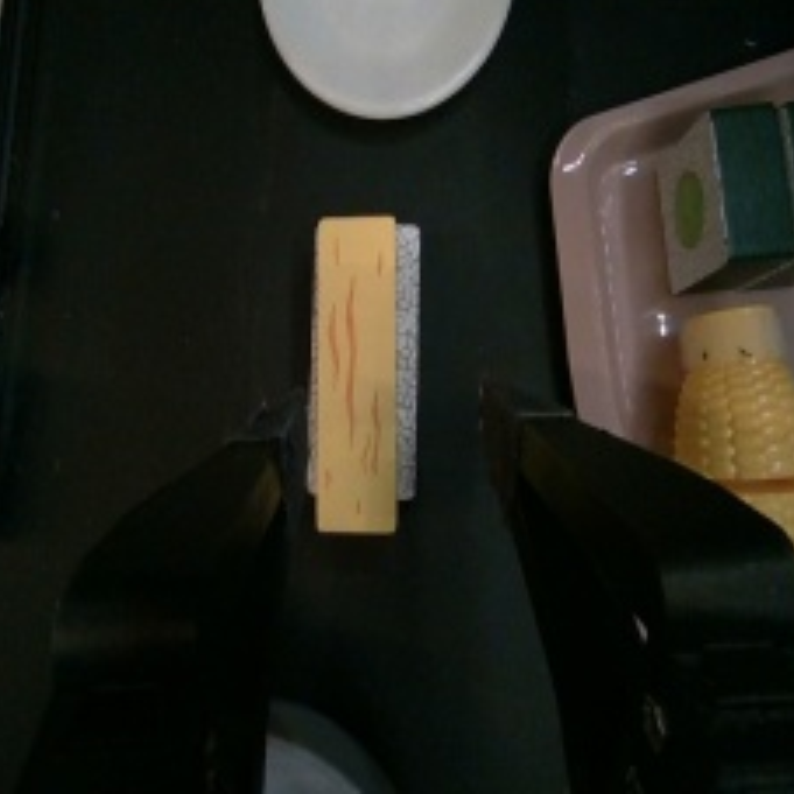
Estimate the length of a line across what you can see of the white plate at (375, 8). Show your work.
Physical span ≈ 9.7 cm
Endpoints: (264, 8), (508, 8)
Span in pixels = 508 - 264 = 244 px
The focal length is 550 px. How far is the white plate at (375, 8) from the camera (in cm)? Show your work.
Distance = focal length · physical span / span in pixels = 550 · 9.7 / 244 = 21.9 cm
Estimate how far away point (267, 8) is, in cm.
22.1
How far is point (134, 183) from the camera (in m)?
0.231
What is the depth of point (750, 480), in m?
0.157
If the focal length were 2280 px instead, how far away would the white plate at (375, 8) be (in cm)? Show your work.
Distance = focal length · physical span / span in pixels = 2280 · 9.7 / 244 = 90.6 cm
